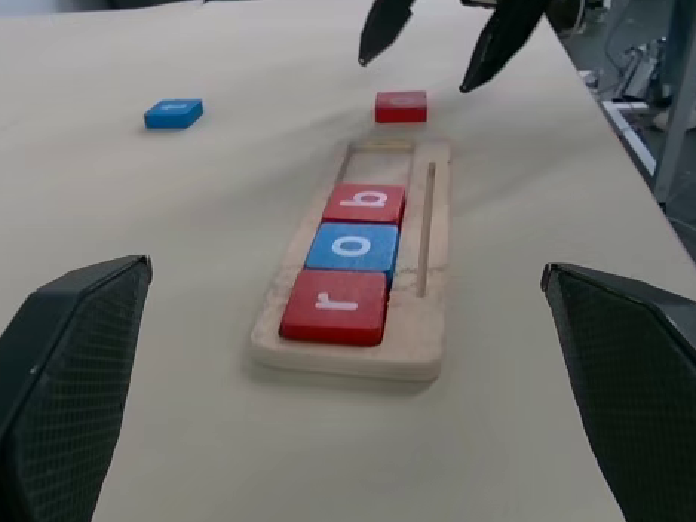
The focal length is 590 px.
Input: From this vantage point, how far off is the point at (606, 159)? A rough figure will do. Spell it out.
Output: twenty-eight centimetres
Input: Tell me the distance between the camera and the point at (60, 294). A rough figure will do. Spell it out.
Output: seven centimetres
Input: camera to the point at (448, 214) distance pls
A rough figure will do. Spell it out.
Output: twenty-five centimetres
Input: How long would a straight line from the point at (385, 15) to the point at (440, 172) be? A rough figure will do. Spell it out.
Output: fourteen centimetres
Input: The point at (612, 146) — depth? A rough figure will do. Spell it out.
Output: twenty-nine centimetres
